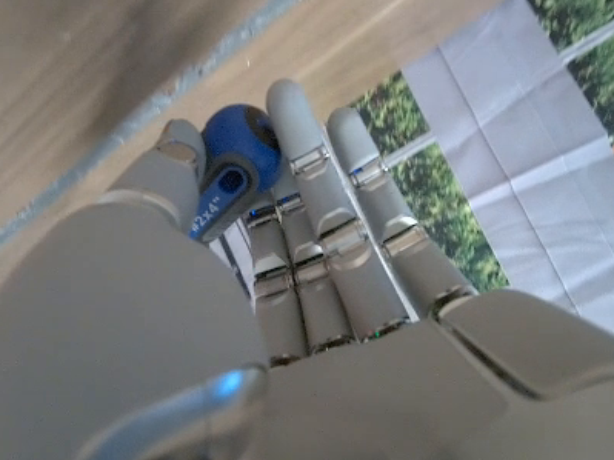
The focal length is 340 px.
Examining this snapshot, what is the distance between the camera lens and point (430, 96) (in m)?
0.445

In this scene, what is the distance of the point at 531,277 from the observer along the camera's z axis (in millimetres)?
423

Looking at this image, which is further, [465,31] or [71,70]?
[465,31]

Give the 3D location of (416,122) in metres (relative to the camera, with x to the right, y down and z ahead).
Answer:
(0.134, -0.122, 0.447)

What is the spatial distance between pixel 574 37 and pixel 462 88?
12.1 centimetres

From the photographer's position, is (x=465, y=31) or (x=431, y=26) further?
(x=465, y=31)

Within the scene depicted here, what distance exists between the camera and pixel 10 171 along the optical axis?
193mm

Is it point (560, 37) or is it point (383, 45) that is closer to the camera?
point (383, 45)

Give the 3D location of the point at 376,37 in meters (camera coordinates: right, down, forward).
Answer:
(0.060, -0.155, 0.321)

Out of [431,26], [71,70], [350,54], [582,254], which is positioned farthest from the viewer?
[582,254]

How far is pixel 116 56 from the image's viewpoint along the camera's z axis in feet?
0.550

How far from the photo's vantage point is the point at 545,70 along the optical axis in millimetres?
424

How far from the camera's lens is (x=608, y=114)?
41.0 centimetres

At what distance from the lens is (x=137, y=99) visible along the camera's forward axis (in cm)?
20.5

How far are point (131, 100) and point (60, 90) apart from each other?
0.041m

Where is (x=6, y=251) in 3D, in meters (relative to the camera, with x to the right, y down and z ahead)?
(-0.261, 0.017, 0.280)

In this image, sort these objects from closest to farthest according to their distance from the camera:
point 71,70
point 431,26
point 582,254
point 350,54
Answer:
point 71,70, point 350,54, point 431,26, point 582,254

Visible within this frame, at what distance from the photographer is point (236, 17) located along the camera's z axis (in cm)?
19.3

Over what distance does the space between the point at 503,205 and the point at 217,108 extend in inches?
13.72

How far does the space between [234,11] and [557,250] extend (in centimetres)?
42.1

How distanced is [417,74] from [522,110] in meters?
0.125

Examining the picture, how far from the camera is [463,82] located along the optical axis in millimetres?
439

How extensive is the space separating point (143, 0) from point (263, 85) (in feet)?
0.441
